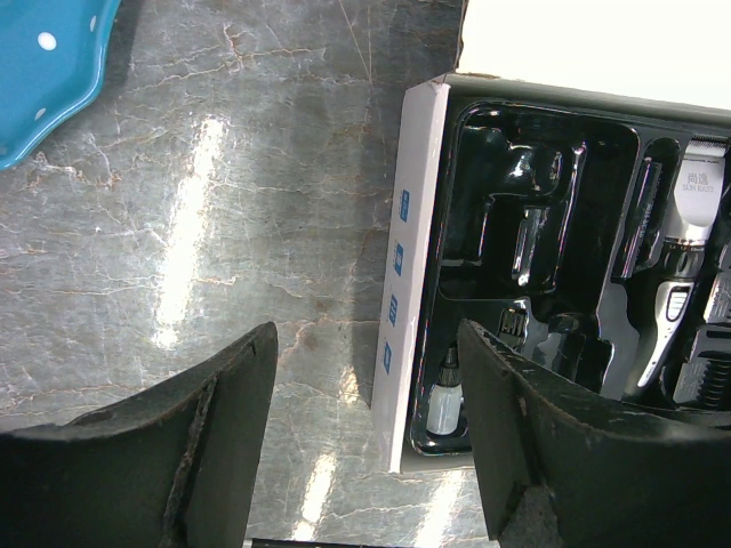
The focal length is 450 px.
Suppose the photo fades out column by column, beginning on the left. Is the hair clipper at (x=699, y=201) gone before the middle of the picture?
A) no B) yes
A)
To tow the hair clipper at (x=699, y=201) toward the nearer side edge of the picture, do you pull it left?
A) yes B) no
B)
